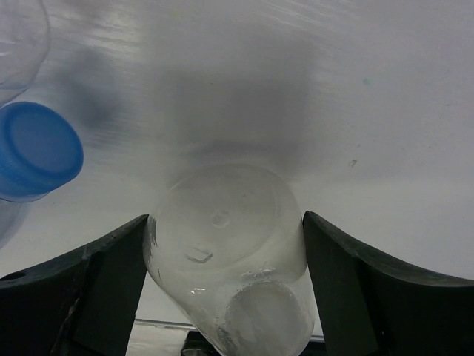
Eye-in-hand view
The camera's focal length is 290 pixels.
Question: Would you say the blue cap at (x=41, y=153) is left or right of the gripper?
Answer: Left, judging by the image.

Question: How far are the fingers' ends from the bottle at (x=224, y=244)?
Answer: I estimate 1.4 cm.

